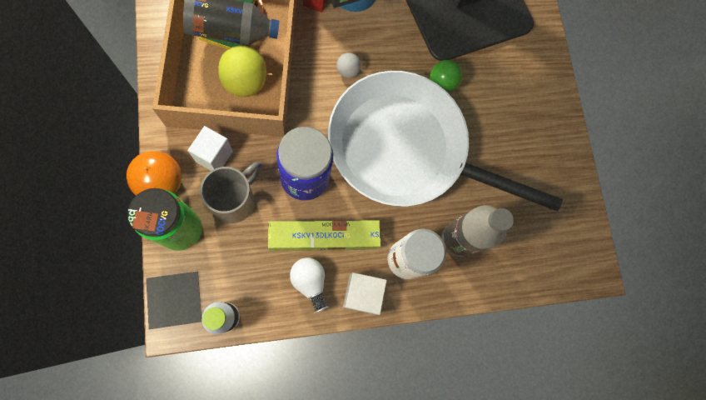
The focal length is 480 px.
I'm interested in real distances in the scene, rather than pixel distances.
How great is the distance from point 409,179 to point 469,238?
0.592ft

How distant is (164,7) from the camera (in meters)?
0.862

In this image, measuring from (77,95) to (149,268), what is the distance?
723 mm

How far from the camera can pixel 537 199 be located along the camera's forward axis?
78.5 cm

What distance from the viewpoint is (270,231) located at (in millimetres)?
751

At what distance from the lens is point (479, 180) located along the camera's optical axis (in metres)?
0.806

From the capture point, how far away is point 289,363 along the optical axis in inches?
64.59

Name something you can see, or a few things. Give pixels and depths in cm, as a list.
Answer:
- box (323, 235): 75.8 cm
- cube (365, 293): 73.4 cm
- bottle (227, 21): 75.5 cm
- mug (230, 192): 79.7 cm

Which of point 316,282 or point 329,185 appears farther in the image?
point 329,185

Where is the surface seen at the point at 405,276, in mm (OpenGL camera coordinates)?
(83, -120, -754)

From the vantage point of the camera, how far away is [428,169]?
0.842 m

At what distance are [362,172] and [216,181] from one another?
244 millimetres

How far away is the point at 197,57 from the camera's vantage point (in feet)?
2.769

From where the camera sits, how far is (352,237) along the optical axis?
76.2 centimetres

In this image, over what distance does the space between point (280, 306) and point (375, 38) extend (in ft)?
1.673

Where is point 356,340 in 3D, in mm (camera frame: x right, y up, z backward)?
(13, -491, -1680)

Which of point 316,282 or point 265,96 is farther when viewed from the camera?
point 265,96

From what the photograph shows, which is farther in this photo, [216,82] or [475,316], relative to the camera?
[475,316]
